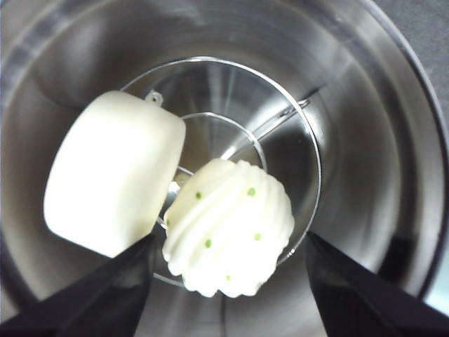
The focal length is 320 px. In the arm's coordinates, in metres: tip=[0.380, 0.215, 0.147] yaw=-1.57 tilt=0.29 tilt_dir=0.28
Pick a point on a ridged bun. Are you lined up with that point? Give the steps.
Ridged bun: at (227, 225)
Spot straight below the gripper: (232, 243)
Offset right in the image ≈ -0.002 m
Offset up in the image ≈ 0.009 m
Image right, in the arm's axes = (cos(yaw), sin(yaw)) = (cos(-1.57), sin(-1.57)) = (0.001, -1.000)
Image up, in the arm's axes = (-sin(yaw), cos(yaw)) = (1.000, 0.001)
Move = offset right × image right + offset up × image up = -0.002 × (0.001, -1.000) + 0.009 × (1.000, 0.001) = (0.009, 0.002) m
Goal = tip + move = (0.380, 0.215) + (0.009, 0.002) = (0.389, 0.217) m
Length of the move = √(0.009² + 0.002²) = 0.009 m
Lined up (within 0.02 m)? 0.009 < 0.02, so yes
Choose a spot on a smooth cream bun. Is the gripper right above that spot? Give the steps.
Smooth cream bun: at (112, 171)
Spot straight below the gripper: (232, 243)
Offset right in the image ≈ -0.039 m
Offset up in the image ≈ 0.029 m
Image right, in the arm's axes = (cos(yaw), sin(yaw)) = (cos(-1.57), sin(-1.57)) = (0.001, -1.000)
Image up, in the arm's axes = (-sin(yaw), cos(yaw)) = (1.000, 0.001)
Move = offset right × image right + offset up × image up = -0.039 × (0.001, -1.000) + 0.029 × (1.000, 0.001) = (0.029, 0.039) m
Goal = tip + move = (0.380, 0.215) + (0.029, 0.039) = (0.409, 0.254) m
Length of the move = √(0.029² + 0.039²) = 0.049 m
Lined up (within 0.02 m)? 0.049 ≥ 0.02, so no
